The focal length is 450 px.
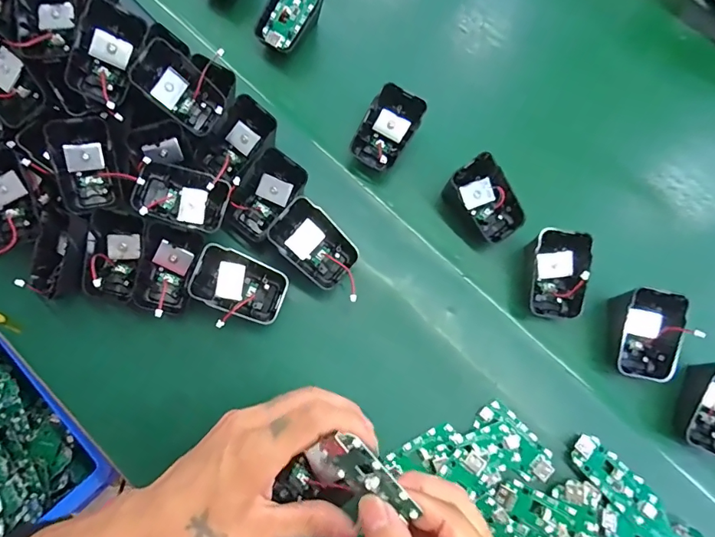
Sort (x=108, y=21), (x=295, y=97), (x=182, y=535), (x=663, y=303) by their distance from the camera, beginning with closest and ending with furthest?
(x=182, y=535) < (x=108, y=21) < (x=663, y=303) < (x=295, y=97)

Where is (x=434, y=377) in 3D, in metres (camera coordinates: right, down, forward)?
(0.059, 0.086, 0.363)

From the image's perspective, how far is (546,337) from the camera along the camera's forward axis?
39.6 cm

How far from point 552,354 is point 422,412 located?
4.74 inches

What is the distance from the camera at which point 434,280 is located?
1.258 ft

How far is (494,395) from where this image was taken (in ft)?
1.199

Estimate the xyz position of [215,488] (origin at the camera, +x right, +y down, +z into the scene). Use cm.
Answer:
(-7.5, 11.6, 23.1)

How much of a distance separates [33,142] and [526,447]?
0.449m

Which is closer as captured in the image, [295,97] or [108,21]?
[108,21]

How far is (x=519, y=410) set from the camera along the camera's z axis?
0.366m

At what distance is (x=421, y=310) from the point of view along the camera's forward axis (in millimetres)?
372

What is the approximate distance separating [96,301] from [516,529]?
0.362 meters

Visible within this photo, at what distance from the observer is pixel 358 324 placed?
37.3 centimetres

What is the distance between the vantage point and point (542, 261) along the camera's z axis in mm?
382

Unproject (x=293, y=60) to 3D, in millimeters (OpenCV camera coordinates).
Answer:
(-63, -202, 432)

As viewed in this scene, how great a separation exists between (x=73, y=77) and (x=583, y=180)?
0.602m

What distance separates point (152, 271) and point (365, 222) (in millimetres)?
179

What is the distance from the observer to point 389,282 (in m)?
0.373

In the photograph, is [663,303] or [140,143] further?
[663,303]

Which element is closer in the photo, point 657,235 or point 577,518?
point 577,518

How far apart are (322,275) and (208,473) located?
0.171 m

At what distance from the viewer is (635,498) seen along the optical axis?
0.349m

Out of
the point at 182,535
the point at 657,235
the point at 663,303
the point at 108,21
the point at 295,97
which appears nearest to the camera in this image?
the point at 182,535
